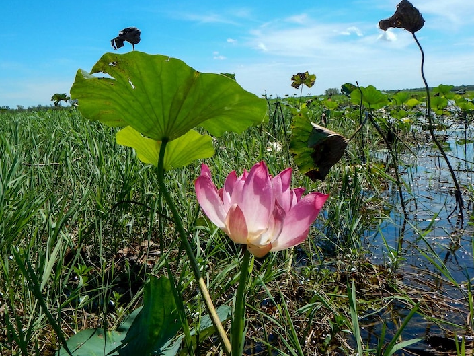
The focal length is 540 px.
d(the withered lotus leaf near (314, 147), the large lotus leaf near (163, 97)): 61 centimeters
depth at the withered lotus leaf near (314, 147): 142 centimeters
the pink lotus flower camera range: 84 centimeters
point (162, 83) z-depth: 92 centimeters
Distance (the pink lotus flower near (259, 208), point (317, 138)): 62 centimeters
